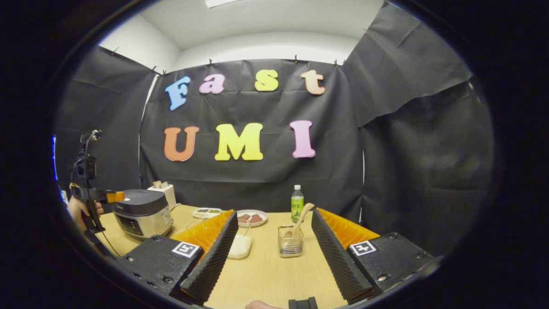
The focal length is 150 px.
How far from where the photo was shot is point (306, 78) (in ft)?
3.660

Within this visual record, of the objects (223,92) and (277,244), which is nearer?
(277,244)

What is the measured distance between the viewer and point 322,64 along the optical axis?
3.681 feet

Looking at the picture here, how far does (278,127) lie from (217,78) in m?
0.756

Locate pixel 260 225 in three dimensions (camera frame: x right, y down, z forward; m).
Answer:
(-0.067, 0.394, 0.652)

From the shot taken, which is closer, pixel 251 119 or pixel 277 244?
pixel 277 244

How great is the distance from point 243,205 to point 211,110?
2.855 ft

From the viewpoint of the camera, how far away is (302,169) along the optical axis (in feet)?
3.413

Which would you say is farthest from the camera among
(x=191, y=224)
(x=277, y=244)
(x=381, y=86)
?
(x=381, y=86)

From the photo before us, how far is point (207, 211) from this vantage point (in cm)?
76.1

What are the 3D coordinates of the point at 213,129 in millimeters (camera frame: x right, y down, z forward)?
(-462, -214, 1055)

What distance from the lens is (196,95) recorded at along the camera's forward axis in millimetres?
1031

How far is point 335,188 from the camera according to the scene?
994 mm

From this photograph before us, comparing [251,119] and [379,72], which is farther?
[251,119]

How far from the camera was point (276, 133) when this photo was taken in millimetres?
1084

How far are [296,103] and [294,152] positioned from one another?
17.26 inches

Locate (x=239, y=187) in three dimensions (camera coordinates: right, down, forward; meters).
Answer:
(-0.251, 0.267, 1.031)

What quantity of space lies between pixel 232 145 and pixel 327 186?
0.771 metres

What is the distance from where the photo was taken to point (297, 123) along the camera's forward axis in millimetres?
1080

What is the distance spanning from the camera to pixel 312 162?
104.0 cm

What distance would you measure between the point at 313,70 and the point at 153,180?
1713 millimetres

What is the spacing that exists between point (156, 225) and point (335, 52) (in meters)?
2.123

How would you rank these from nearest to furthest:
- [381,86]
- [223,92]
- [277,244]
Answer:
1. [277,244]
2. [381,86]
3. [223,92]
